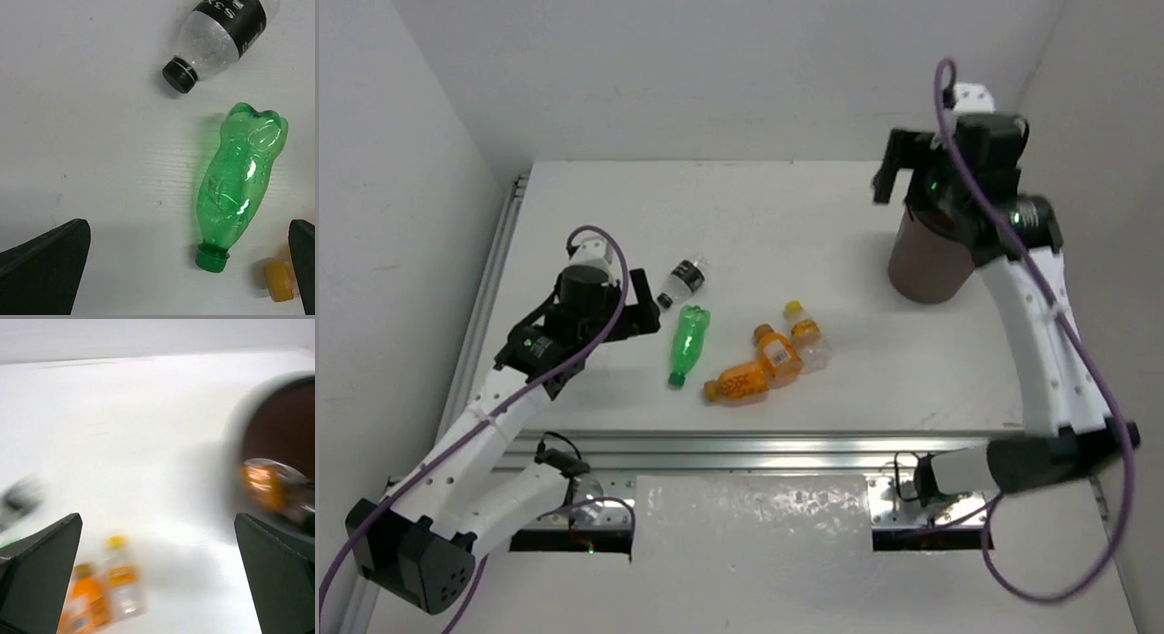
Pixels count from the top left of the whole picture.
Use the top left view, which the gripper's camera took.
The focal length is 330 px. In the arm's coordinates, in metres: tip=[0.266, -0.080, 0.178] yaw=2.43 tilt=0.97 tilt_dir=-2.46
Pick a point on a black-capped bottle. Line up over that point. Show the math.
Black-capped bottle: at (224, 19)
Spot straight below the gripper: (151, 218)
Error right in the image ≈ 0.056 m
Error up in the image ≈ 0.171 m
Image right, in the arm's axes = (cos(yaw), sin(yaw)) = (cos(2.43), sin(2.43)) = (-0.757, 0.653)
Image up, in the arm's axes = (-sin(yaw), cos(yaw)) = (-0.653, -0.757)
Move = error right × image right + error up × image up = 0.056 × (-0.757, 0.653) + 0.171 × (-0.653, -0.757) = (-0.154, -0.093) m
Target = tip + move = (0.266, -0.080) + (-0.154, -0.093) = (0.112, -0.173) m
Distance to move = √((-0.154)² + (-0.093)²) = 0.180 m
Lined up before the move (within 0.02 m)? 0.180 ≥ 0.02, so no
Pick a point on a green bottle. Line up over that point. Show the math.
Green bottle: at (240, 181)
Spot straight below the gripper: (151, 218)
Error right in the image ≈ 0.070 m
Error up in the image ≈ 0.032 m
Image right, in the arm's axes = (cos(yaw), sin(yaw)) = (cos(2.43), sin(2.43)) = (-0.757, 0.653)
Image up, in the arm's axes = (-sin(yaw), cos(yaw)) = (-0.653, -0.757)
Move = error right × image right + error up × image up = 0.070 × (-0.757, 0.653) + 0.032 × (-0.653, -0.757) = (-0.074, 0.021) m
Target = tip + move = (0.266, -0.080) + (-0.074, 0.021) = (0.192, -0.059) m
Distance to move = √((-0.074)² + 0.021²) = 0.077 m
Lined up before the move (within 0.02 m)? 0.077 ≥ 0.02, so no
